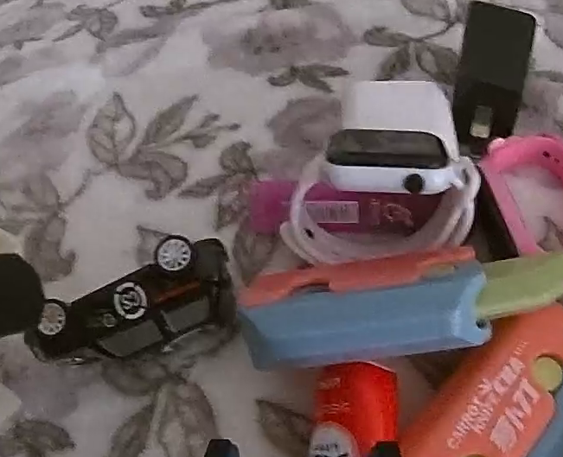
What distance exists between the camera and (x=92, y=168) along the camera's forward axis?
236 mm

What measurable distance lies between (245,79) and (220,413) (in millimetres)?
162

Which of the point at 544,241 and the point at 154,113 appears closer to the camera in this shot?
the point at 544,241

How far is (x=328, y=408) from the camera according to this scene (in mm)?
140

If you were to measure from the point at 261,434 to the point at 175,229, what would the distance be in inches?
3.51

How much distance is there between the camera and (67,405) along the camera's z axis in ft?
0.56

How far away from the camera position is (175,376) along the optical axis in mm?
172

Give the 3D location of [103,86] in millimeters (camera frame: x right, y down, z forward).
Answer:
(-95, -79, 270)

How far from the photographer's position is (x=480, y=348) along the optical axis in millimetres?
142

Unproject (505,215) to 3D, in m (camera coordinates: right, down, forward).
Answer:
(0.075, -0.006, 0.168)

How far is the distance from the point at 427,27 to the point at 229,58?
10.5cm

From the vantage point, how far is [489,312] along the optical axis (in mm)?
131

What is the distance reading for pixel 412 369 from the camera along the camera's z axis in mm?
160

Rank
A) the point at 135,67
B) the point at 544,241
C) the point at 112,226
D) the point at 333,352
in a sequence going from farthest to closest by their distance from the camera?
1. the point at 135,67
2. the point at 112,226
3. the point at 544,241
4. the point at 333,352

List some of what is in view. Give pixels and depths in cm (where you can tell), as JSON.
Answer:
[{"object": "blue-and-coral case", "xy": [374, 312], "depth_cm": 13.5}, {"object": "black charger", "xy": [495, 61], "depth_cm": 18.7}, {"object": "orange-and-blue card holder", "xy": [513, 424], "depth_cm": 12.7}, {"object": "black toy car", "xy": [132, 312], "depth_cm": 15.7}, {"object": "pink band", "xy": [547, 199]}, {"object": "white smartwatch", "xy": [392, 156], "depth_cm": 14.9}]

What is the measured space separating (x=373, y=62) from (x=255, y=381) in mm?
164

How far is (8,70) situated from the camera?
30.7cm

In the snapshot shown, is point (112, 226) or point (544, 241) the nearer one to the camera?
point (544, 241)
